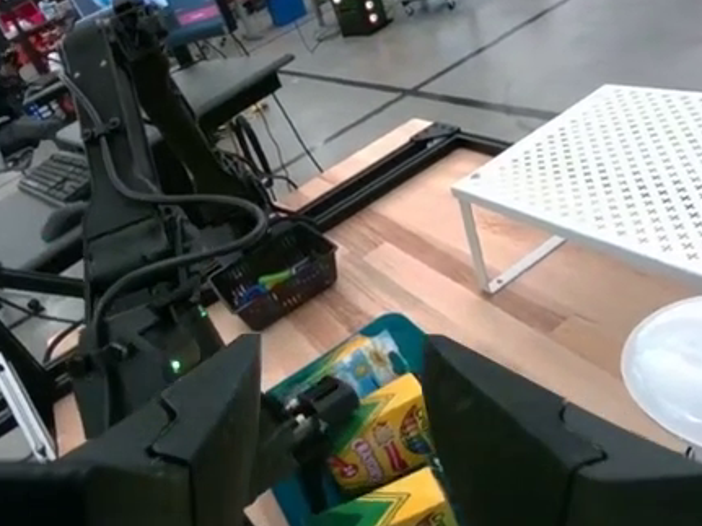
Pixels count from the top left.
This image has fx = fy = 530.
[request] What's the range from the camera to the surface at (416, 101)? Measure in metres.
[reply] Looking through the camera, the surface at (416, 101) is about 3.55 metres away.
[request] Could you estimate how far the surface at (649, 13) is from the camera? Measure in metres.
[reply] The image puts the surface at (649, 13) at a depth of 3.47 metres.
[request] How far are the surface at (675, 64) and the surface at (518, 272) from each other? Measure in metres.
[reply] The surface at (675, 64) and the surface at (518, 272) sit about 2.88 metres from each other.
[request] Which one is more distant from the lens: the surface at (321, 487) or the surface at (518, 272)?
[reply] Given the surface at (321, 487) and the surface at (518, 272), the farther one from the lens is the surface at (518, 272).
